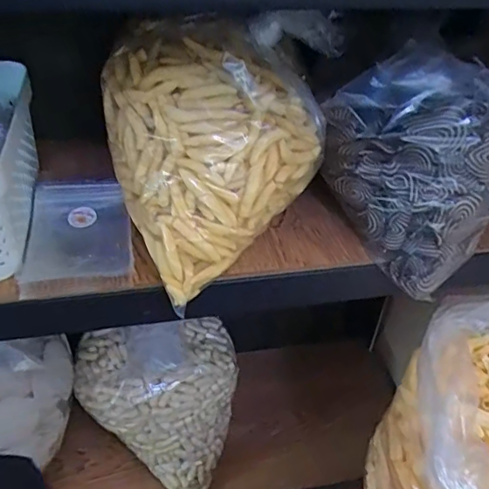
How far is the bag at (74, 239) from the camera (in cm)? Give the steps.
Edge pixels: (75, 181), (75, 294)
True span ≈ 11.6 cm
Apparent span = 294 - 181 = 113 px
Focal length ≈ 500 px
Depth = focal length * true span / apparent span = 500 * 11.6 / 113 = 51.3 cm
